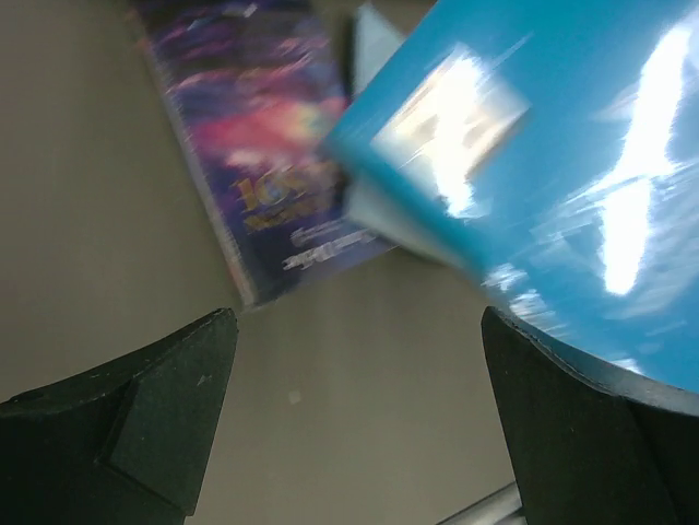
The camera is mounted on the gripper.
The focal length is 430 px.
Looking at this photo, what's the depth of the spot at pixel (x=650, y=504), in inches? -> About 2.6 in.
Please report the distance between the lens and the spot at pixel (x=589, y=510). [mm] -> About 81 mm.
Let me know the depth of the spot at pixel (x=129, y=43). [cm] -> About 26.7 cm.
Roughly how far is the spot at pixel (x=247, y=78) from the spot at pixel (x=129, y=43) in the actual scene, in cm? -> About 7.4 cm.
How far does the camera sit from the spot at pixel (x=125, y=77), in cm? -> About 26.1 cm.
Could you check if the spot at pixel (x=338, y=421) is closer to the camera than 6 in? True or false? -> False.
